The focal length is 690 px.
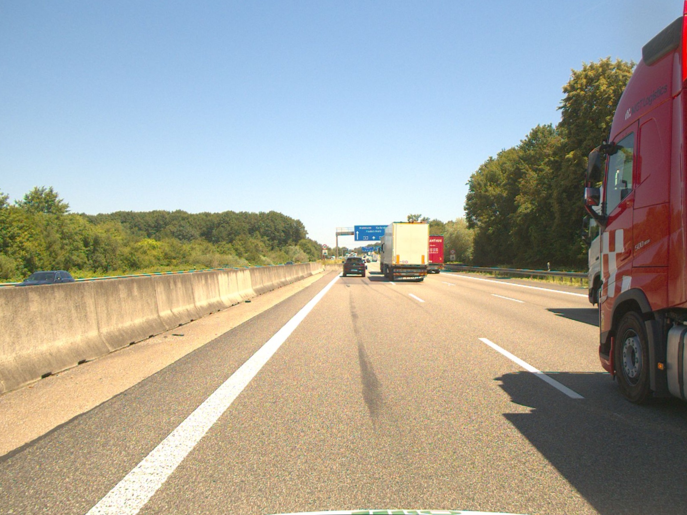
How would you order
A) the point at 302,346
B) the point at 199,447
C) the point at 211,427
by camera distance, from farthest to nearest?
1. the point at 302,346
2. the point at 211,427
3. the point at 199,447

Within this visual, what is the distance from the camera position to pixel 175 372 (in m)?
9.35

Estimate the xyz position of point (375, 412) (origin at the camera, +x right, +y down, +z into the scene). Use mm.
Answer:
(321, 1489, 6975)

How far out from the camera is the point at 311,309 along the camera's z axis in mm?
21089

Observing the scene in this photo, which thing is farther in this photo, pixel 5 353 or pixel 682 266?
pixel 5 353

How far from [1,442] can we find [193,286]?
41.1 feet

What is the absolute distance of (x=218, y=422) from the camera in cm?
654

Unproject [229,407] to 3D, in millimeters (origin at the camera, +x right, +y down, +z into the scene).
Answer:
(-1170, 1477, 7213)

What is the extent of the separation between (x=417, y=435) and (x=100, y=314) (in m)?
7.26

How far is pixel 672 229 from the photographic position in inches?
261

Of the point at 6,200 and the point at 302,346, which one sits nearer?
the point at 302,346

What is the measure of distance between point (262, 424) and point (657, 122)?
4980 mm

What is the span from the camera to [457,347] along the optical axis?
474 inches

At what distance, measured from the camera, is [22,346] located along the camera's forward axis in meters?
8.89

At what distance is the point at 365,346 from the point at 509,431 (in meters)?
6.15

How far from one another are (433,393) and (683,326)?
2.82 metres

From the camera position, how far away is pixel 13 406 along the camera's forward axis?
297 inches

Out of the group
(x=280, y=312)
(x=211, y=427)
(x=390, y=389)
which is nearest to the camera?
(x=211, y=427)

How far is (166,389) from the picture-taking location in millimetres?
8206

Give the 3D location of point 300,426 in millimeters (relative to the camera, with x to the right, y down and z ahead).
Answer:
(-390, 1477, 6379)

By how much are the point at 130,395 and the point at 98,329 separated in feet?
13.4

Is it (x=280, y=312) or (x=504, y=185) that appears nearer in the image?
(x=280, y=312)

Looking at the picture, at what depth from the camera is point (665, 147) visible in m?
6.98
